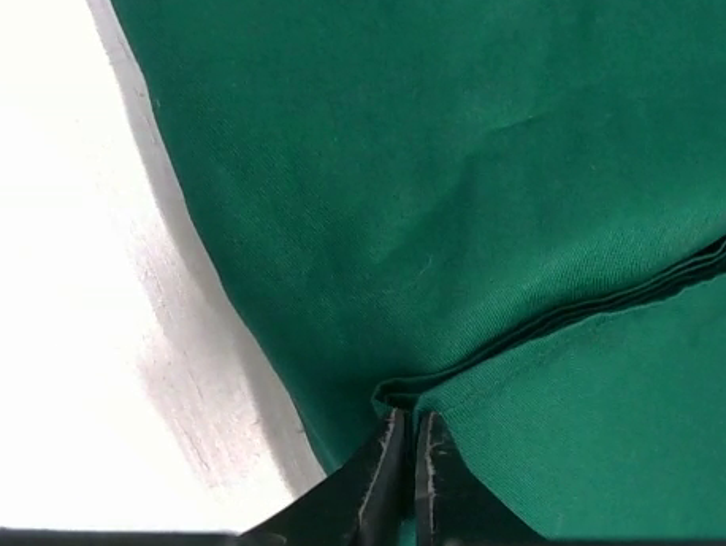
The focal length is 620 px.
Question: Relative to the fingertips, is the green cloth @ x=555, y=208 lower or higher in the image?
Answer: higher

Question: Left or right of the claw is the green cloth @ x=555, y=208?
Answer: right

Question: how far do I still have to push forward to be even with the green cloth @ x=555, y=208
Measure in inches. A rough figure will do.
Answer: 2

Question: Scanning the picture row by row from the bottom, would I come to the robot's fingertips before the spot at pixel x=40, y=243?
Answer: yes

